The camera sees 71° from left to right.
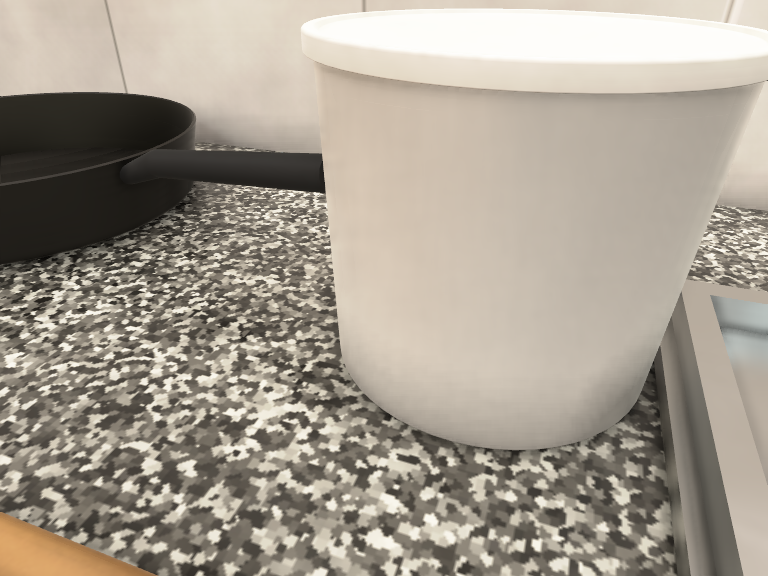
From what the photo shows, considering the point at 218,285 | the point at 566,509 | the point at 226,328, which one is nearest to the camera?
the point at 566,509

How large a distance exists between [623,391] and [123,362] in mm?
246

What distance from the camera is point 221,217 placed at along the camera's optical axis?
0.446 m

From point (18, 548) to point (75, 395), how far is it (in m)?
0.099

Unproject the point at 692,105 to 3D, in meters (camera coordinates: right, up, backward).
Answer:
(0.091, 0.054, -0.159)

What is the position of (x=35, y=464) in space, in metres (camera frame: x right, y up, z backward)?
(-0.146, -0.074, -0.226)

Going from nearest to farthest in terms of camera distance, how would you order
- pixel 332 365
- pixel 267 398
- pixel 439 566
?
1. pixel 439 566
2. pixel 267 398
3. pixel 332 365

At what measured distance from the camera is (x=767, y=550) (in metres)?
0.163

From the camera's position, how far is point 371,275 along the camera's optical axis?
217 mm

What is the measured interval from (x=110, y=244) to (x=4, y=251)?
6.5 cm

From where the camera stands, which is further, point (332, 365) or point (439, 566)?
point (332, 365)

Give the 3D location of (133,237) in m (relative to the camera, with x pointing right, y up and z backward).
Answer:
(-0.192, 0.039, -0.413)

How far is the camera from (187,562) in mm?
190

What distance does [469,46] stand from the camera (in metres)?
0.176

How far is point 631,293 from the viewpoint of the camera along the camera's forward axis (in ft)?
0.641

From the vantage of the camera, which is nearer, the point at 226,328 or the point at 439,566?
the point at 439,566

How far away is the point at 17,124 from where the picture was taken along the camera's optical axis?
1.862 feet

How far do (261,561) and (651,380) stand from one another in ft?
0.671

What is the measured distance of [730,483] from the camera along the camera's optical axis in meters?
0.184

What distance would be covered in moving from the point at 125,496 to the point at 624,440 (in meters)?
0.212

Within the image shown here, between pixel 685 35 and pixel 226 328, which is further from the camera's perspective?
pixel 226 328

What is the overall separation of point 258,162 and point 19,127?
41.8 cm

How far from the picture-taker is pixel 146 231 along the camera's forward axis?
422 millimetres
